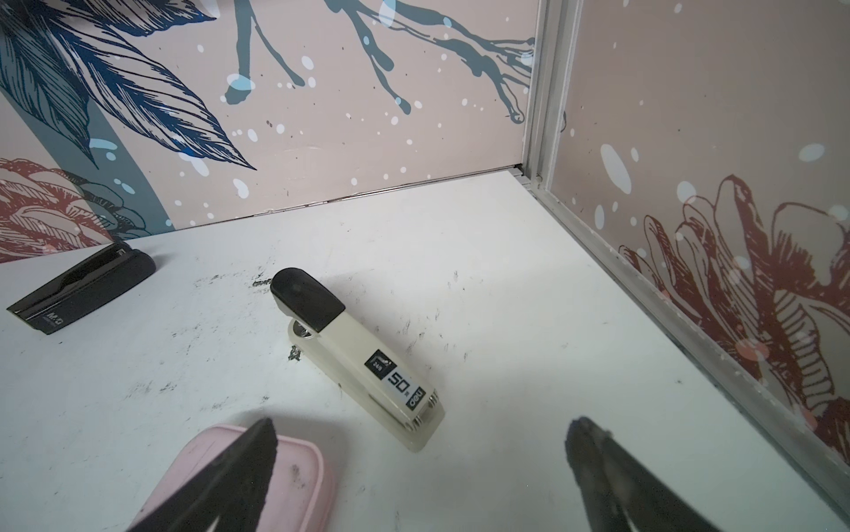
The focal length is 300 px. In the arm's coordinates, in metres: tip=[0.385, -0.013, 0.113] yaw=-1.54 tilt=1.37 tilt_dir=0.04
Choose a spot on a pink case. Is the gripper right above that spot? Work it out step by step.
Pink case: at (299, 497)
Where the gripper would land: (431, 525)
Offset right in the picture: about -0.064 m
Offset up in the picture: about 0.005 m
Picture right, in the arm's axes = (cos(yaw), sin(yaw)) = (cos(-1.54), sin(-1.54)) = (0.031, -1.000)
Picture up, in the arm's axes = (-sin(yaw), cos(yaw)) = (1.000, 0.031)
Move = offset right * picture right + offset up * picture up = -0.064 * (0.031, -1.000) + 0.005 * (1.000, 0.031) = (0.003, 0.064) m
Target = tip + move = (0.385, -0.013) + (0.003, 0.064) = (0.388, 0.051) m
Distance to move = sqrt(0.003^2 + 0.064^2) = 0.064 m
Lined up (within 0.02 m)? 0.064 >= 0.02, so no
